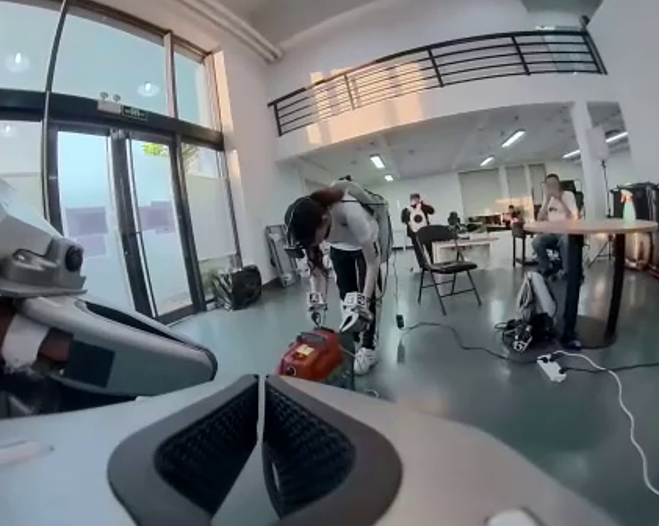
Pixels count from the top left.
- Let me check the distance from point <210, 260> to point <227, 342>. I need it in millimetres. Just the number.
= 1569
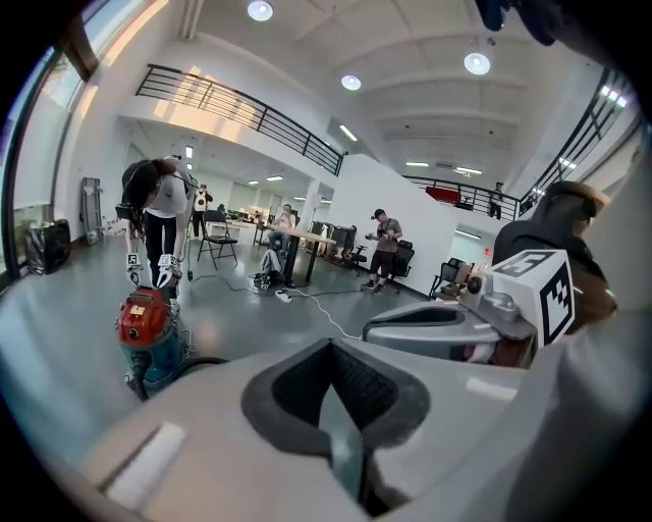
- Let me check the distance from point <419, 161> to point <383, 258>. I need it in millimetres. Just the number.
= 6986
